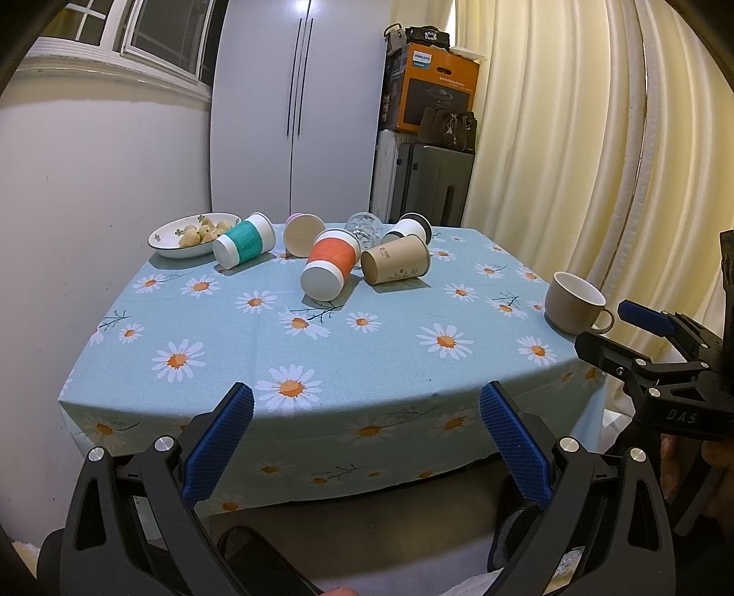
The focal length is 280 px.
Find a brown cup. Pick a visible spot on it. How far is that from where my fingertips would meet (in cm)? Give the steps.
Where the fingertips would meet: at (367, 380), depth ≈ 13.1 cm
Brown cup: at (403, 257), depth ≈ 40.4 cm
Forward = object depth - fingertip depth = 40.4 - 13.1 = 27.3 cm
Right of the fingertips ≈ 5.2 cm
Down from the fingertips ≈ -10.6 cm
Straight-line distance = √(forward² + right² + down²) = √(27.3² + 5.2² + (-10.6)²) = 29.7 cm
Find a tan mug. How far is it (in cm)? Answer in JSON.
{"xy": [574, 303], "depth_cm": 32.8}
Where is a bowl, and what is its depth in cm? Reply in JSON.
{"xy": [164, 240], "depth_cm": 46.6}
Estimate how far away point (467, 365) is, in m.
0.296
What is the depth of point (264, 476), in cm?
27.4
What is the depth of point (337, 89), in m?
1.273
